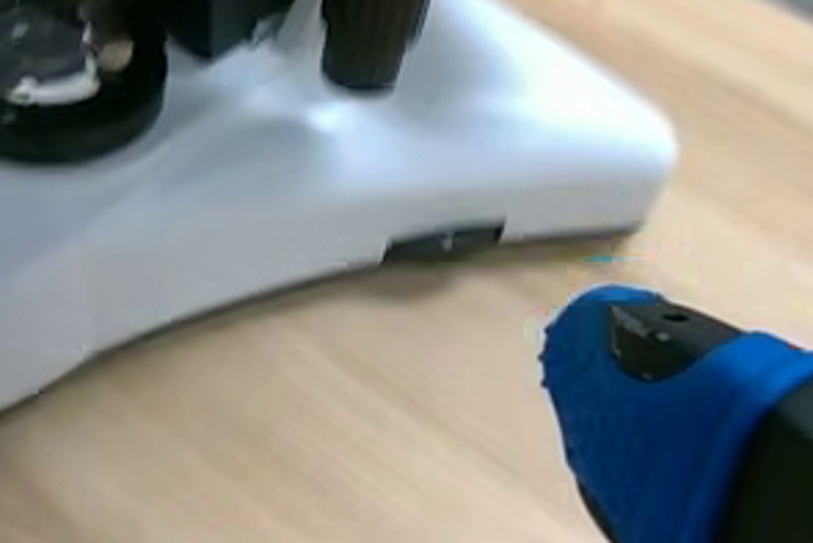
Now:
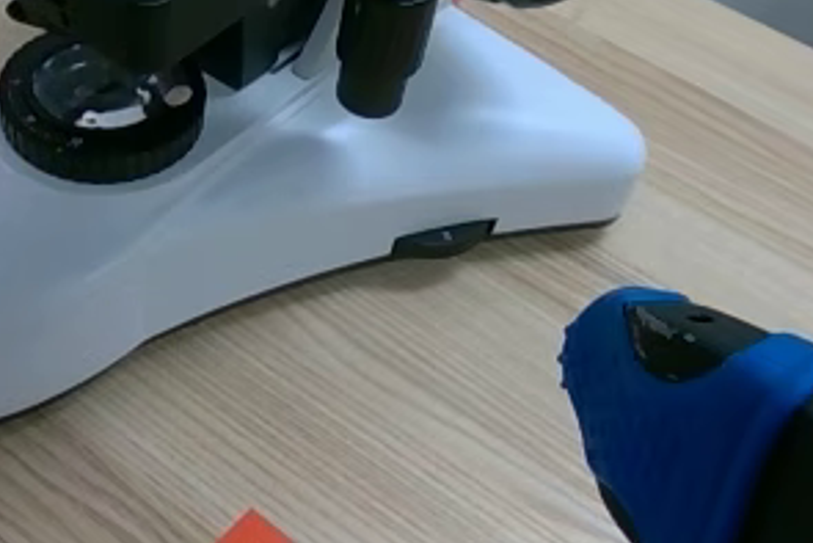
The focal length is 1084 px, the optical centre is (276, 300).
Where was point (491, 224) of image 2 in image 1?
[500, 227]
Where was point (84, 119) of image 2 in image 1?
[18, 92]
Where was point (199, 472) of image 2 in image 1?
[152, 511]
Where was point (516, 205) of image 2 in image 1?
[529, 206]
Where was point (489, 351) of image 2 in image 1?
[494, 374]
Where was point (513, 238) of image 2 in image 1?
[527, 246]
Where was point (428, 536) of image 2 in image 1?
out of view
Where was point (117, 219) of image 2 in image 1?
[55, 210]
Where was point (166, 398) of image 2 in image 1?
[117, 421]
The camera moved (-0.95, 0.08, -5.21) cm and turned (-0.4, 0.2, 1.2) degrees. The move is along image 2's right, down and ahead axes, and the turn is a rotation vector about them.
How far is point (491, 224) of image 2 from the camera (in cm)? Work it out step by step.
In image 1: (500, 227)
Lens distortion: small
Without the rotation = (500, 227) rotated by (0.4, -0.2, -1.2) degrees = (495, 215)
Shift in y = 215 − 224 = -9 px, too small to triangulate
Depth ≈ 40.7 cm
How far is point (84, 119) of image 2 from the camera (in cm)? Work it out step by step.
In image 1: (18, 92)
Lens distortion: small
Without the rotation = (18, 92) rotated by (0.4, -0.2, -1.2) degrees = (9, 89)
Shift in x = 9 − 84 = -75 px
Pixels from centre = 9 − 276 = -267 px
Depth = (focal length × move right − pixels from centre × move ahead) / shift = (1084 × (-0.95) − (-267) × (-5.21)) / (-75) = (-1029.8 − 1391.07) / (-75) = -2420.87 / (-75) = 32.3 cm
